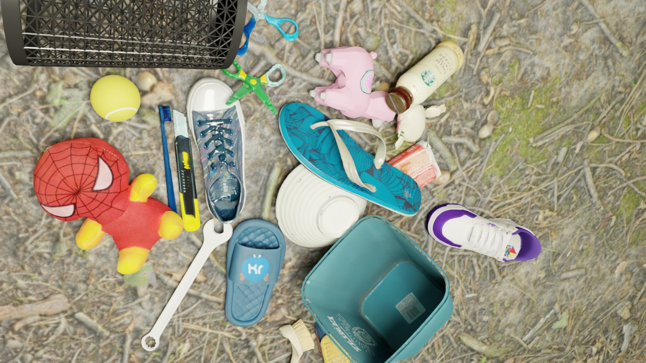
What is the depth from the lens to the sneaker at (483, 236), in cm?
92.0
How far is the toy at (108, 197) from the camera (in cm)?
68.1
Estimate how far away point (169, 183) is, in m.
0.725
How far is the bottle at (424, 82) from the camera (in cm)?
77.3
